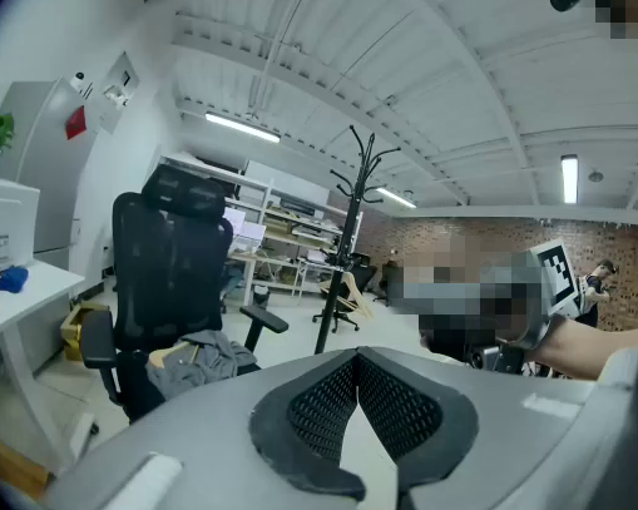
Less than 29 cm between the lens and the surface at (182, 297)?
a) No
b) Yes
a)
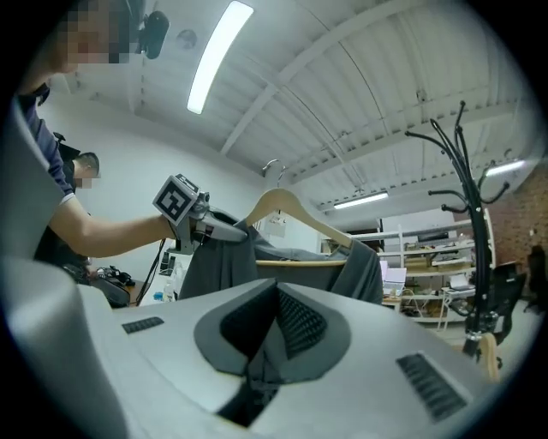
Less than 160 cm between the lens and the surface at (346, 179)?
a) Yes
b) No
b)
